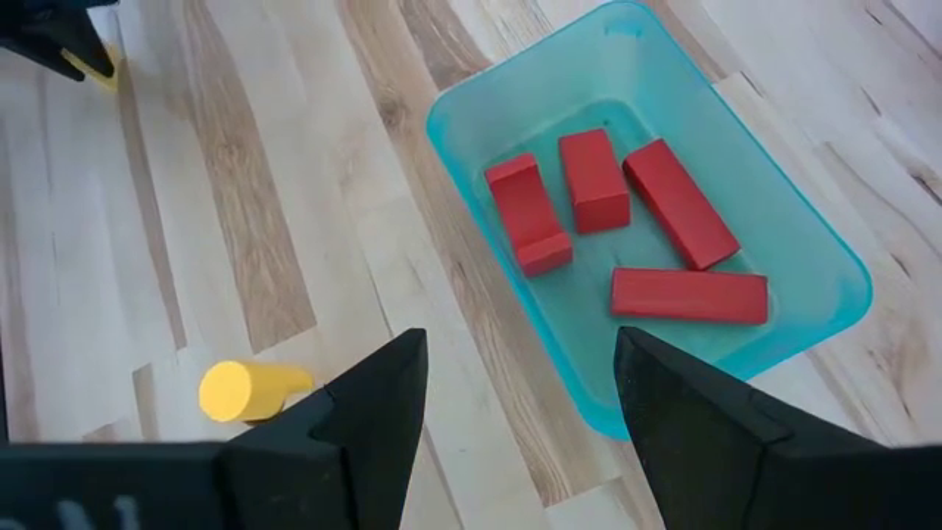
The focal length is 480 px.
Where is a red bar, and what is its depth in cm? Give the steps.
Position in the image: (704, 242)
Edge pixels: (640, 149), (718, 261)
Span in pixels = √((718 − 640)² + (261 − 149)²) = 136 px
Real span ≈ 7.5 cm
Depth = focal length × real span / span in pixels = 480 × 7.5 / 136 = 26.5 cm
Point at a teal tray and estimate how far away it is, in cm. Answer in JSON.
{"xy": [607, 75], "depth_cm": 28.2}
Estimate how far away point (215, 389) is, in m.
0.233
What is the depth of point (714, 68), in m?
0.289
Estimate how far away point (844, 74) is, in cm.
27.3
